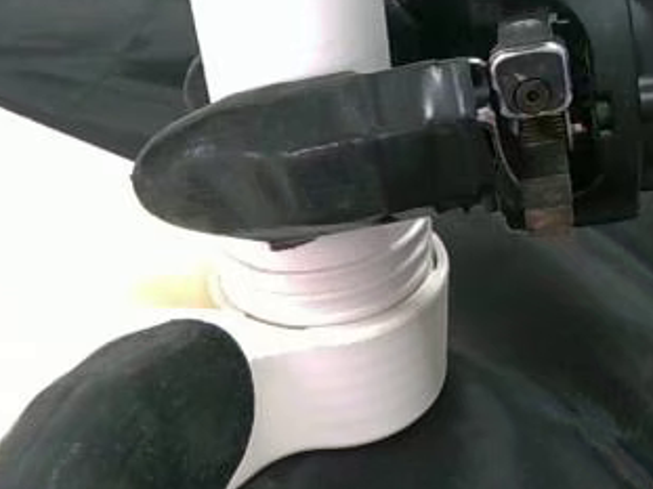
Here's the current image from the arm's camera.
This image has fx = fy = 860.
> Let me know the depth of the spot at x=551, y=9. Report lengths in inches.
The spot at x=551, y=9 has a depth from the camera of 5.3 in.
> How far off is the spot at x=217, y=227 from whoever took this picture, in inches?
The camera sees the spot at x=217, y=227 at a depth of 5.9 in.
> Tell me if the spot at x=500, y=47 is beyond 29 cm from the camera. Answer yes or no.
No
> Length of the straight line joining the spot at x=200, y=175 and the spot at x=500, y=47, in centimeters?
The real-world distance between the spot at x=200, y=175 and the spot at x=500, y=47 is approximately 5.3 cm.
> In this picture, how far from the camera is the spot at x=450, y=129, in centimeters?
The spot at x=450, y=129 lies at roughly 13.2 cm from the camera.
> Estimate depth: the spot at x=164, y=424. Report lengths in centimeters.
From the viewpoint of this photo, the spot at x=164, y=424 is 8.0 cm away.
